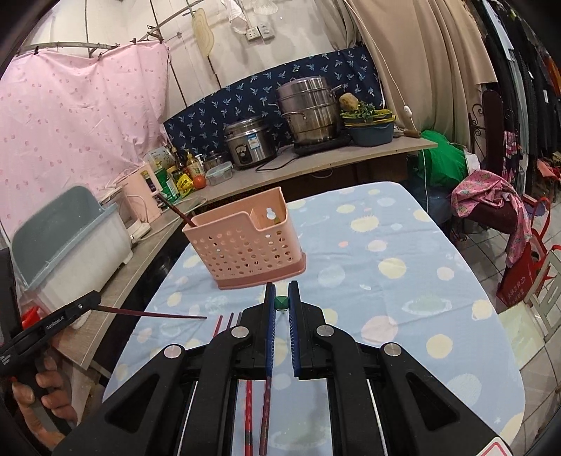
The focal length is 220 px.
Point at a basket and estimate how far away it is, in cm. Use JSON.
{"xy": [246, 242], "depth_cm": 36.0}
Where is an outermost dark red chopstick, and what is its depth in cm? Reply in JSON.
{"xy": [267, 409], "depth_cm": 20.0}
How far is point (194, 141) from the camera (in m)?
1.321
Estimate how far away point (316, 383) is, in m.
0.215
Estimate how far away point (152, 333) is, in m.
0.369
